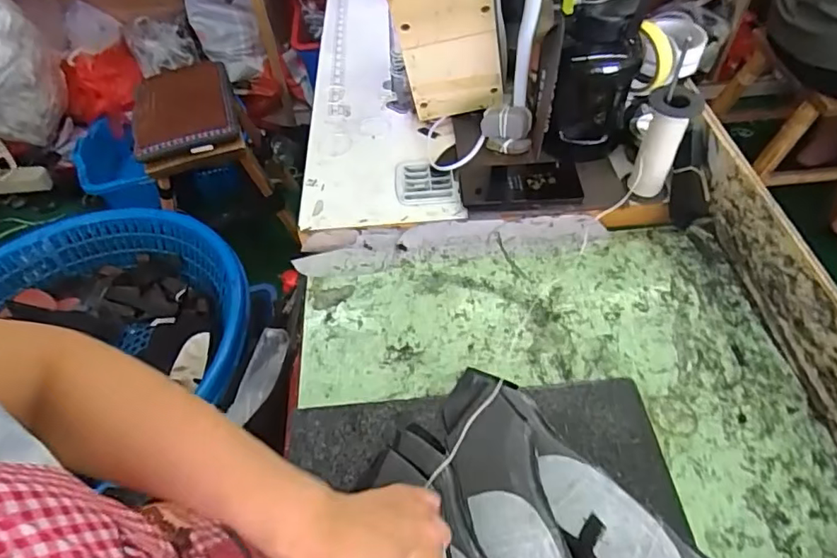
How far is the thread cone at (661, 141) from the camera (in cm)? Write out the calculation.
Endpoints: (689, 82), (632, 198)
Actual size ≈ 15.8 cm
Apparent size = √((689 - 632)² + (198 - 82)²) = 129 px
Focal length ≈ 530 px
Depth = focal length × actual size / apparent size = 530 × 15.8 / 129 = 64.9 cm
